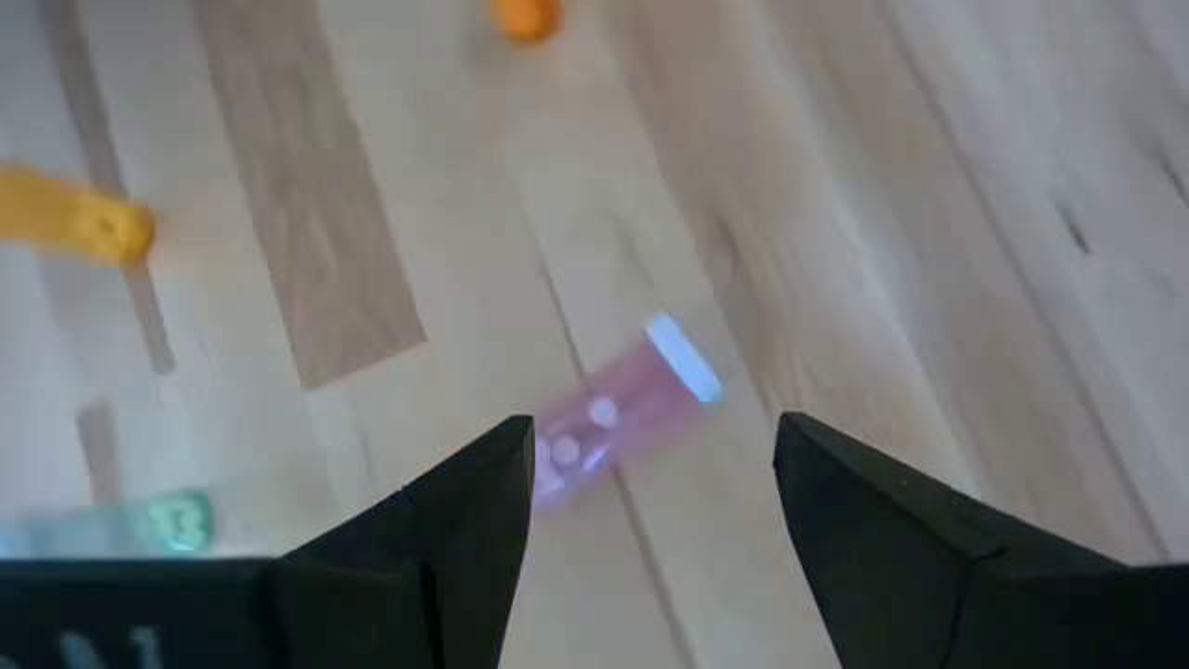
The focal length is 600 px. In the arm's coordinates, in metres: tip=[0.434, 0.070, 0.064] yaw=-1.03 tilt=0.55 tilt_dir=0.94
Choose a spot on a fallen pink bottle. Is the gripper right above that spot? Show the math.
Fallen pink bottle: at (614, 413)
Spot straight below the gripper: (692, 433)
Error right in the picture ≈ -0.022 m
Error up in the picture ≈ 0.005 m
Picture right, in the arm's axes = (cos(yaw), sin(yaw)) = (cos(-1.03), sin(-1.03)) = (0.515, -0.857)
Picture up, in the arm's axes = (-sin(yaw), cos(yaw)) = (0.857, 0.515)
Move = error right · picture right + error up · picture up = -0.022 · (0.515, -0.857) + 0.005 · (0.857, 0.515) = (-0.007, 0.021) m
New position = tip + move = (0.434, 0.070) + (-0.007, 0.021) = (0.427, 0.091) m
Length of the move = √((-0.007)² + 0.021²) = 0.022 m
Lined up (within 0.02 m)? 0.022 ≥ 0.02, so no
